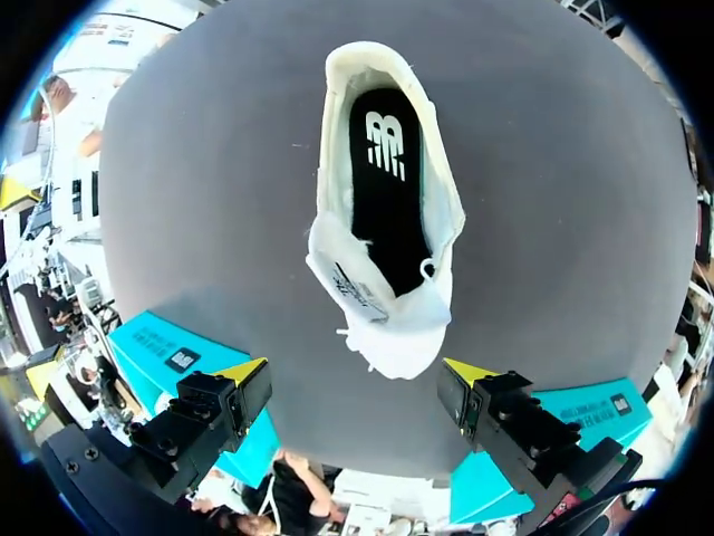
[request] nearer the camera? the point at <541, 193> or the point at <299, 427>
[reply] point at <541, 193>
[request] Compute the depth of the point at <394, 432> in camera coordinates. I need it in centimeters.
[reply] 32.9
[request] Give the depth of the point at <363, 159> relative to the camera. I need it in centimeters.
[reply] 17.8
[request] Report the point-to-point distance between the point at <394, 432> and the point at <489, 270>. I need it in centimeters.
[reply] 30.2
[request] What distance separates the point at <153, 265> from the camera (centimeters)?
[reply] 34.4
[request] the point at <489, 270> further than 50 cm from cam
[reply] Nope
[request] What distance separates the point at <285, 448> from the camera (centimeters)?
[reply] 43.8
